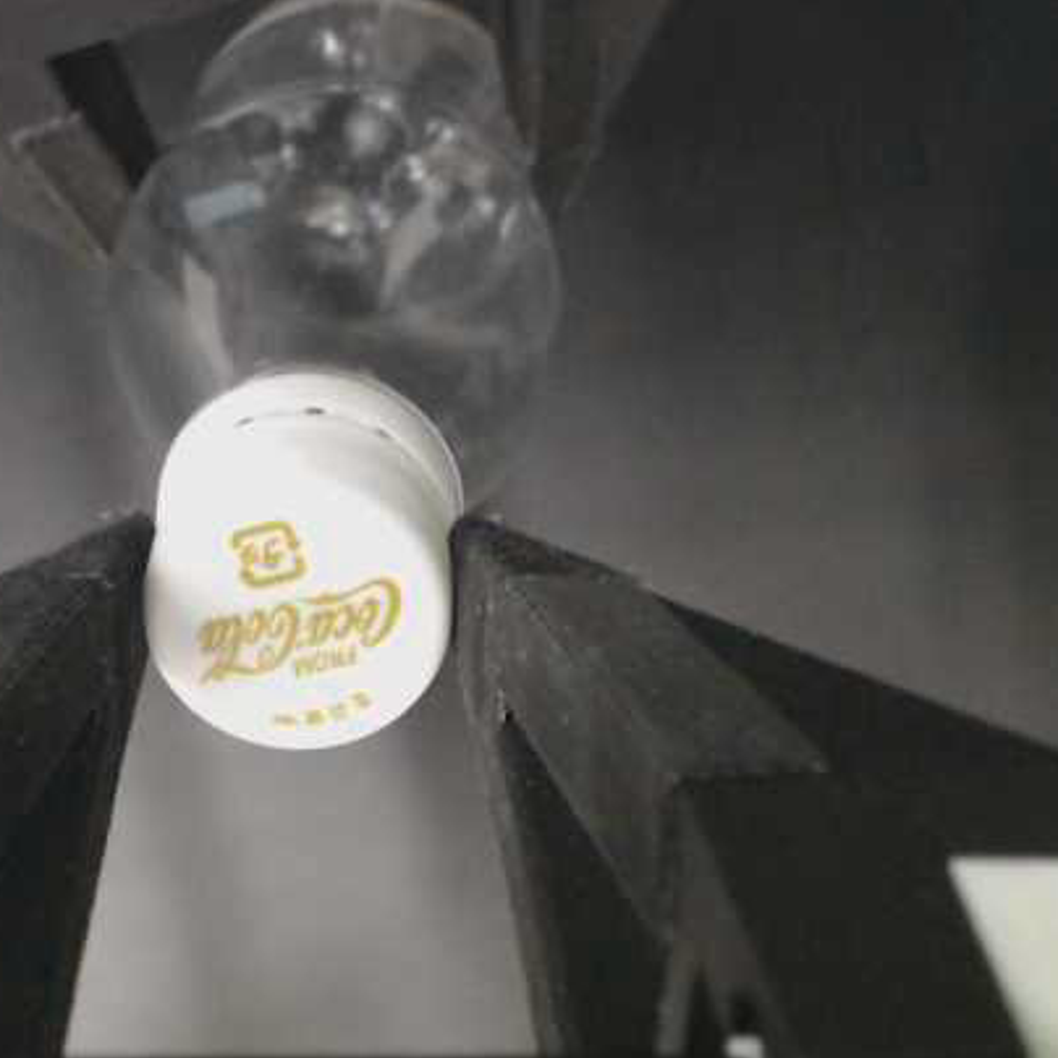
the cap real width (cm)	2.7
